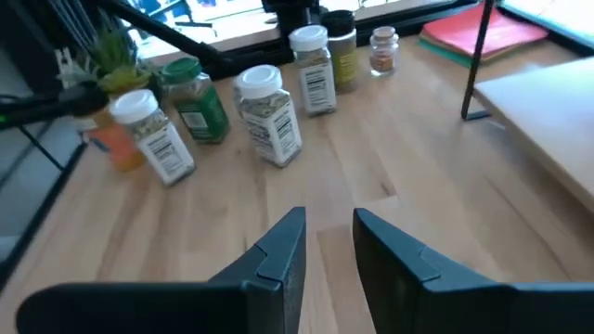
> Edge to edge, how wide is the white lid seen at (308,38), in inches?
Looks like 1.7 in.
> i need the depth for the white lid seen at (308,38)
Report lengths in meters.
The white lid seen at (308,38) sits about 0.343 m away.
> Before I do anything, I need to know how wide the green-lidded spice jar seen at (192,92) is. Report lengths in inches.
It's about 2.0 in across.
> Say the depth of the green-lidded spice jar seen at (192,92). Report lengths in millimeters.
That's 357 mm.
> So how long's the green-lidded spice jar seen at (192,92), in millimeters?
About 111 mm, I think.
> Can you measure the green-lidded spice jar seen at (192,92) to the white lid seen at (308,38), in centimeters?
approx 15.0 cm
